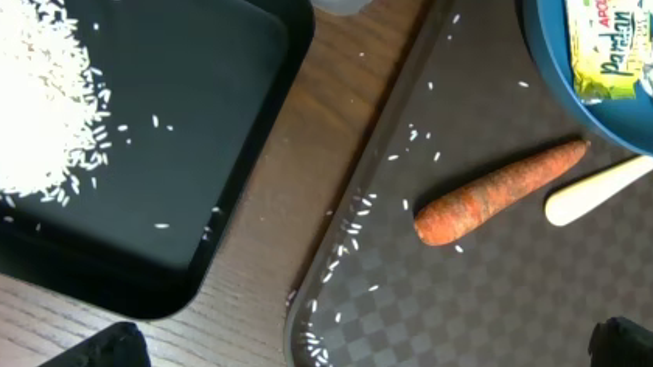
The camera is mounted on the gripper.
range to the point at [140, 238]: 11in
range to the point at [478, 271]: 13in
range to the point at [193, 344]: 12in
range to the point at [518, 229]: 13in
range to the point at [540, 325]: 13in
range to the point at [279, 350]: 12in
